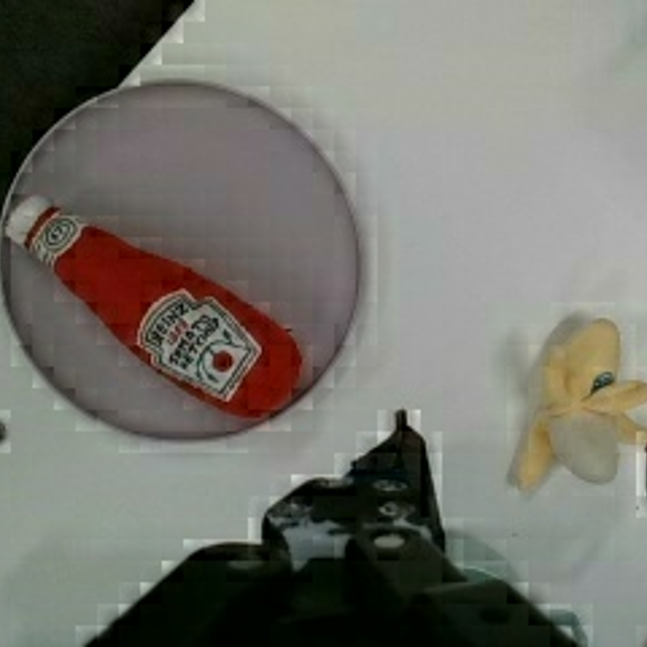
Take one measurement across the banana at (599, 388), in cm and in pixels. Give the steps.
Physical size ≈ 10.4 cm
Opposite edges: (578, 473), (615, 329)
Apparent size = sqrt((615 - 578)^2 + (473 - 329)^2) = 149 px
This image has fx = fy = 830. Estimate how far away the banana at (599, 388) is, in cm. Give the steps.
Distance = focal length * physical size / apparent size = 830 * 10.4 / 149 = 57.9 cm
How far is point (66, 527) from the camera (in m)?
0.581
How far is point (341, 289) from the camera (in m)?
0.578
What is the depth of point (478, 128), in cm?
58.6
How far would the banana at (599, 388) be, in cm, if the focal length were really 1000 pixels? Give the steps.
Distance = focal length * physical size / apparent size = 1000 * 10.4 / 149 = 69.8 cm
